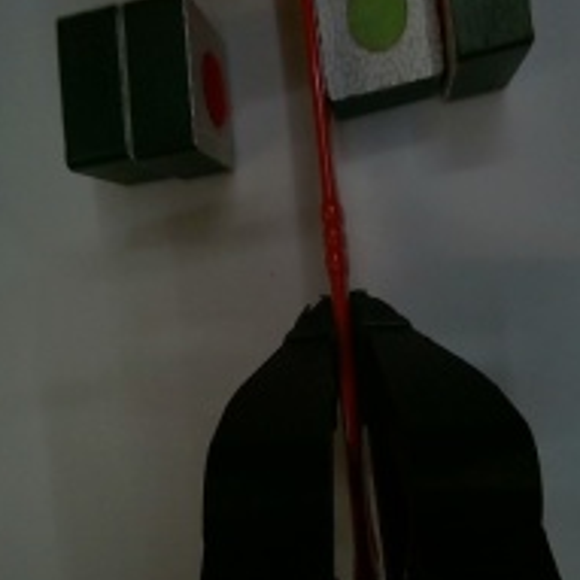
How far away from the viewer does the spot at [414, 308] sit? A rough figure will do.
6 inches.

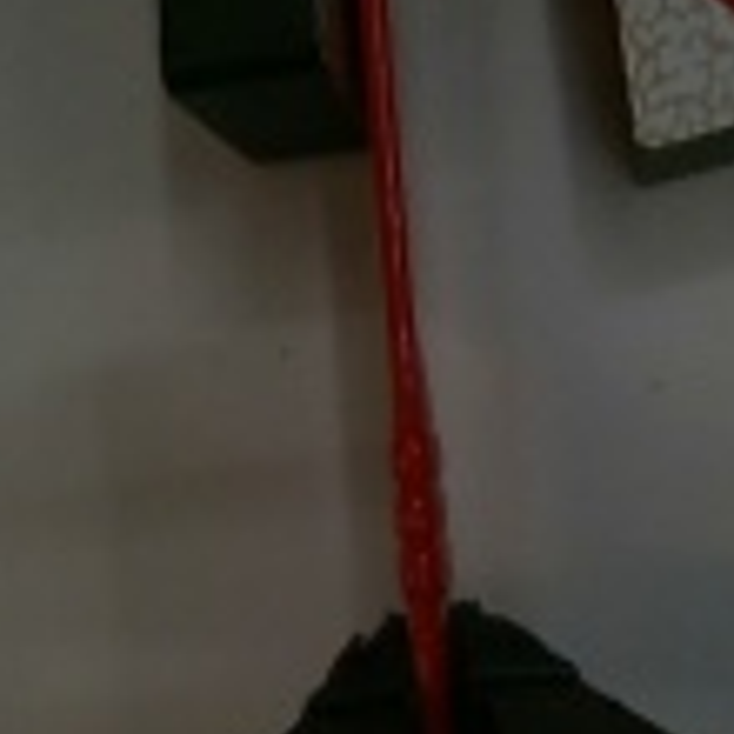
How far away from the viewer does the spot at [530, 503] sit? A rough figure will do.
6 inches.

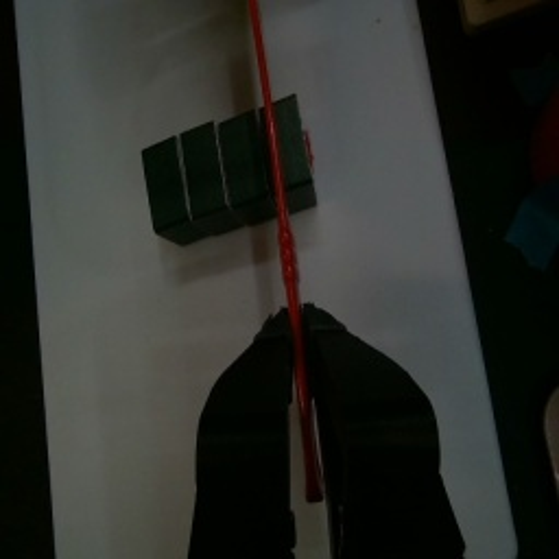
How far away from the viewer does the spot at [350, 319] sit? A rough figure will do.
8 inches.

